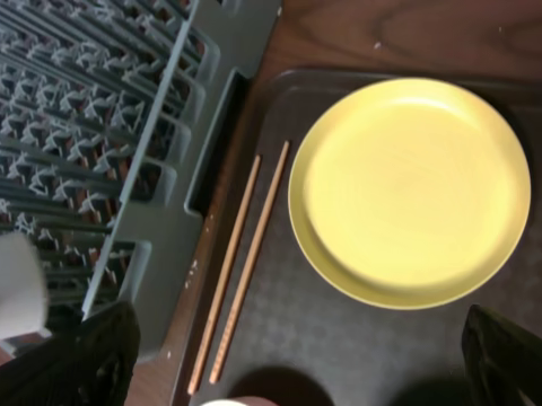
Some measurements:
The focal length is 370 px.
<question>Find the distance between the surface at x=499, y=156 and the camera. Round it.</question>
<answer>~27 centimeters.</answer>
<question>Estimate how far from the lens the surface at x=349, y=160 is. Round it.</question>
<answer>~32 centimeters.</answer>
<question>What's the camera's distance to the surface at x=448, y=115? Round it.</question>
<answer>~29 centimeters.</answer>
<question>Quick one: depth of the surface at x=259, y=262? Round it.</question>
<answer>~35 centimeters.</answer>
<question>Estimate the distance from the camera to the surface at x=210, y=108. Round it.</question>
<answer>~35 centimeters.</answer>
